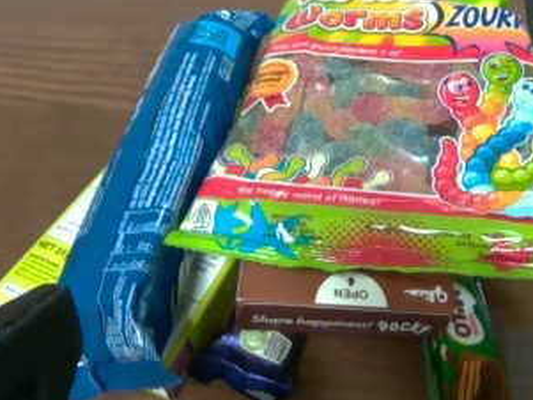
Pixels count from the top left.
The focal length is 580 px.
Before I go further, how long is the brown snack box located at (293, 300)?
7.3 centimeters
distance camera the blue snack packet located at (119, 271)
18.3 centimeters
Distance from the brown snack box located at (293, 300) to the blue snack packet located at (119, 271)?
5.7 centimeters
